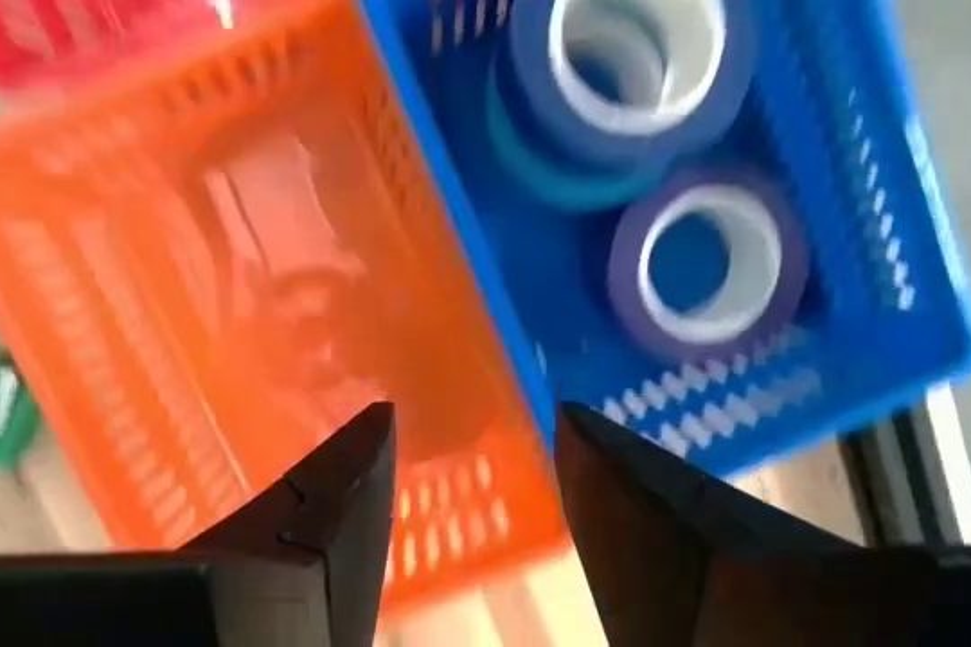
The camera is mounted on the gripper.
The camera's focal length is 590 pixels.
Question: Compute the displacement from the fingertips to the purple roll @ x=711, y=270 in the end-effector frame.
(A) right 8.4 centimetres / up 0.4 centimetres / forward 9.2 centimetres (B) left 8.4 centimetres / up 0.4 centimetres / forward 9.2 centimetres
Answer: A

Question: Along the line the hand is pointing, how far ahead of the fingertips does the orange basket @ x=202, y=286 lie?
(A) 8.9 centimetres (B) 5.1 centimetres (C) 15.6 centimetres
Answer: A

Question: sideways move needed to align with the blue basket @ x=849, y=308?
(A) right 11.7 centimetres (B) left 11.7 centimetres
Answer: A

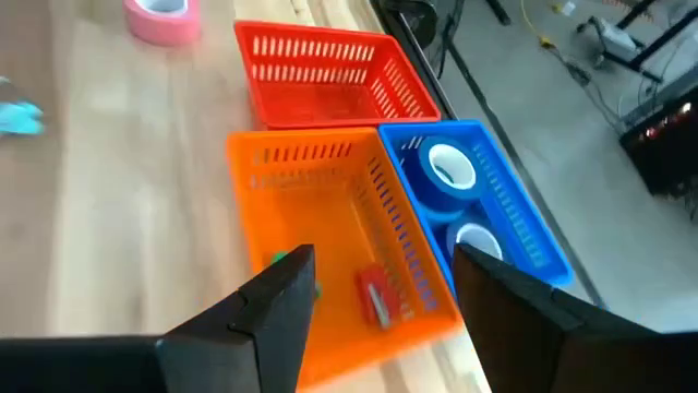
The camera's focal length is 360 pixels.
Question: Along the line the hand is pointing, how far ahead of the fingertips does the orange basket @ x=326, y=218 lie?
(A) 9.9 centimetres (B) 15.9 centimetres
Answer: B

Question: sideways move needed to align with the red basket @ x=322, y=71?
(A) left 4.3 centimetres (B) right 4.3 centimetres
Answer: A

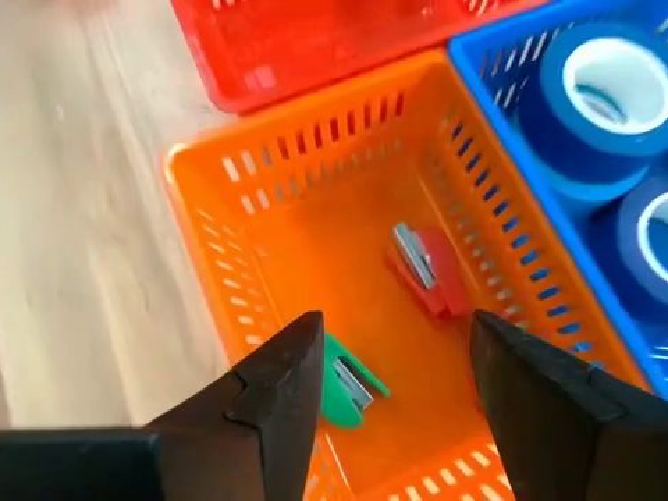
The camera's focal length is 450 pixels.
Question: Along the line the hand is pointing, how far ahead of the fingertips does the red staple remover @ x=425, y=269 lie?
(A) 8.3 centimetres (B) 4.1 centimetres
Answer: A

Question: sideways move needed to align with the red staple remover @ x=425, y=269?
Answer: right 1.7 centimetres

